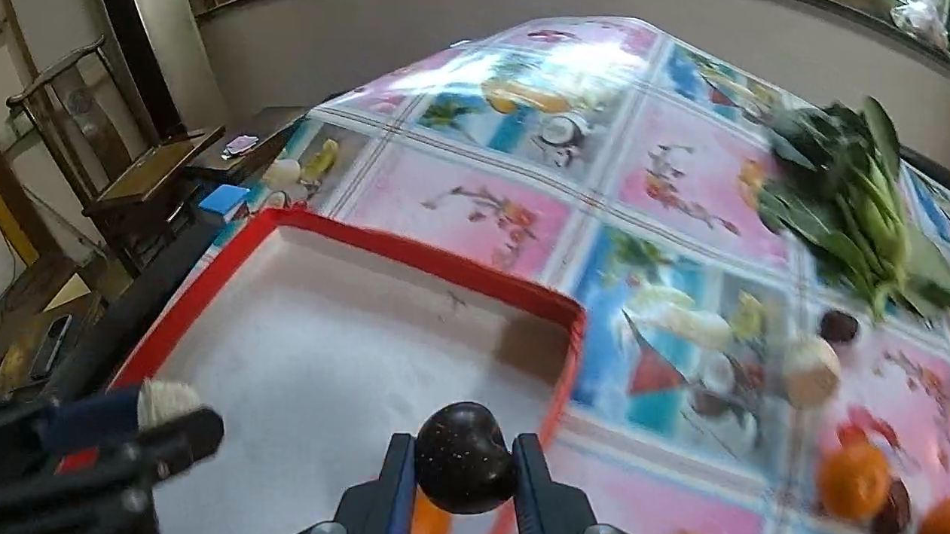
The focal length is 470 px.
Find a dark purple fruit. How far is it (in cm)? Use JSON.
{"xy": [464, 460], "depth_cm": 10.6}
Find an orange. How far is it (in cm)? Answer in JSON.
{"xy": [844, 480], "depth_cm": 12.9}
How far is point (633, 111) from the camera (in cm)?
29.7
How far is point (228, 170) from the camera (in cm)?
100.4
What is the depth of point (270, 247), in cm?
26.0
